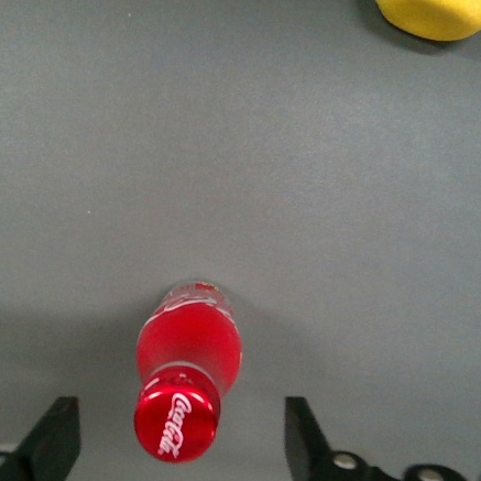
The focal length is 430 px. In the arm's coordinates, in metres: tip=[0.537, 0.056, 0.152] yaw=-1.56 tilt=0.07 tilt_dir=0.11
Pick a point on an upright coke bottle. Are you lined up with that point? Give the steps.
Upright coke bottle: at (184, 381)
Spot straight below the gripper: (176, 410)
Gap right in the image ≈ 0.004 m
Gap up in the image ≈ 0.011 m
Image right, in the arm's axes = (cos(yaw), sin(yaw)) = (cos(-1.56), sin(-1.56)) = (0.011, -1.000)
Image up, in the arm's axes = (-sin(yaw), cos(yaw)) = (1.000, 0.011)
Move = gap right × image right + gap up × image up = 0.004 × (0.011, -1.000) + 0.011 × (1.000, 0.011) = (0.011, -0.004) m
New position = tip + move = (0.537, 0.056) + (0.011, -0.004) = (0.548, 0.052) m
Distance to move = √(0.011² + (-0.004)²) = 0.012 m
Lined up (within 0.02 m)? 0.012 < 0.02, so yes
